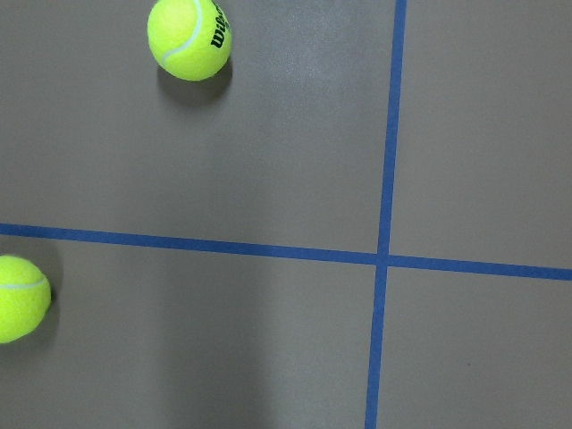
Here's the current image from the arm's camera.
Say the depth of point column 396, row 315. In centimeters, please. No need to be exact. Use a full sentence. In this image, the depth of point column 396, row 315 is roughly 36 cm.
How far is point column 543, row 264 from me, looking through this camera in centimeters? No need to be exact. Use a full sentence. The z-distance from the camera to point column 543, row 264 is 37 cm.
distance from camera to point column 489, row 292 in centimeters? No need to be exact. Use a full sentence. As far as I can tell, point column 489, row 292 is 36 cm from the camera.
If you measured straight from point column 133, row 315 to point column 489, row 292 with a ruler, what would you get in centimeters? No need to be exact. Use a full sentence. Between point column 133, row 315 and point column 489, row 292, the distance is 32 cm.
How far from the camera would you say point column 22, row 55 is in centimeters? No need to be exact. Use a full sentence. The camera's distance to point column 22, row 55 comes out to 38 cm.
